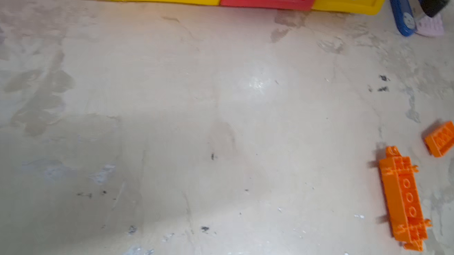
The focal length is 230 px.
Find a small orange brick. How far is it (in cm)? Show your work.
Position in the image: (442, 139)
Endpoints: (433, 129), (451, 148)
Apparent size = sqrt((451 - 433)**2 + (148 - 129)**2) = 26 px
Physical size ~ 4.0 cm
Distance from the camera = focal length * physical size / apparent size = 230 * 4.0 / 26 = 35.4 cm
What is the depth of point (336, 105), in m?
0.307
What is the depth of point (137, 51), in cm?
23.1
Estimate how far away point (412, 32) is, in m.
0.391
